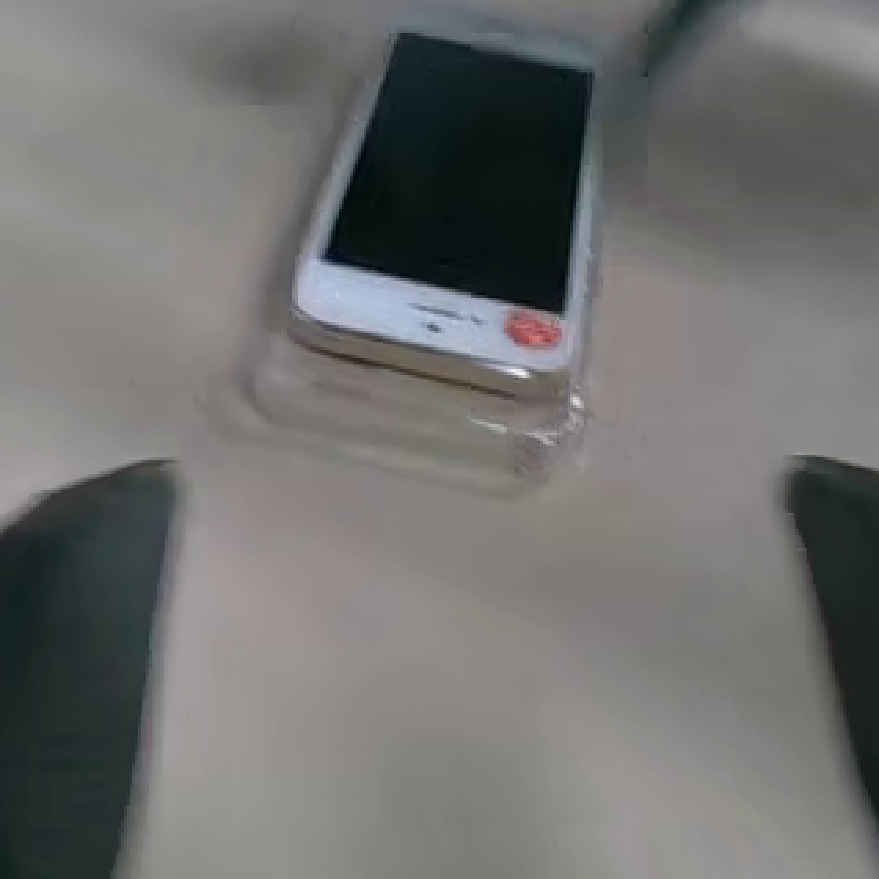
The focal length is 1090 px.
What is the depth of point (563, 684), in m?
0.16
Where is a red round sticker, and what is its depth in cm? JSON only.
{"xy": [533, 332], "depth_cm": 21.3}
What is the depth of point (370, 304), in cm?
20.9
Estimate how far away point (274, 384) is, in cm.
19.6
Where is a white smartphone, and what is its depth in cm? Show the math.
Position in the image: (447, 249)
Edge pixels: (332, 170), (592, 230)
Size in the image = sqrt((592 - 332)^2 + (230 - 170)^2) = 267 px
Physical size: about 5.7 cm
Depth = focal length * physical size / size in the image = 1090 * 5.7 / 267 = 23.3 cm
